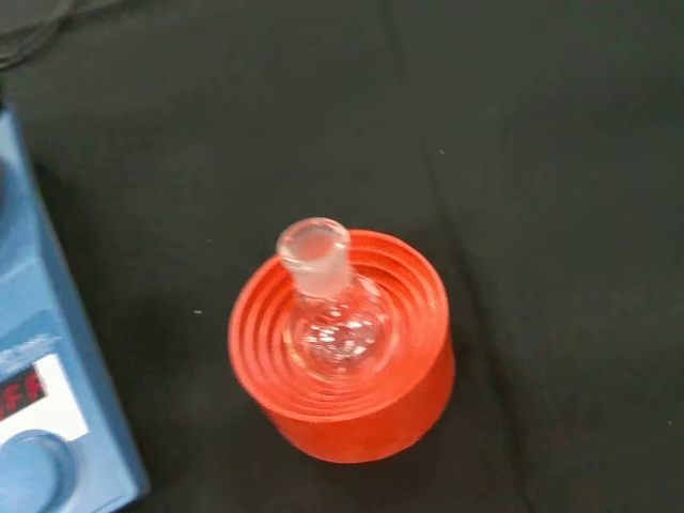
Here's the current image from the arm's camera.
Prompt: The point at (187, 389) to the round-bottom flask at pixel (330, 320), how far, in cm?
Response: approx. 10 cm

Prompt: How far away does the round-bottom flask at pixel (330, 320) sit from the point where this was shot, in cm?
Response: approx. 27 cm

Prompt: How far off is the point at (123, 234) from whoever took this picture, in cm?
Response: approx. 39 cm

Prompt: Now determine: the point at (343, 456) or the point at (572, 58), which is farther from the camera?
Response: the point at (572, 58)

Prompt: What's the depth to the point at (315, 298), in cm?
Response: approx. 26 cm

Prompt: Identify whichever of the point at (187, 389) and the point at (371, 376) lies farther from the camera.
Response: the point at (187, 389)

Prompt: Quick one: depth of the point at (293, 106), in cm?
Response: approx. 42 cm

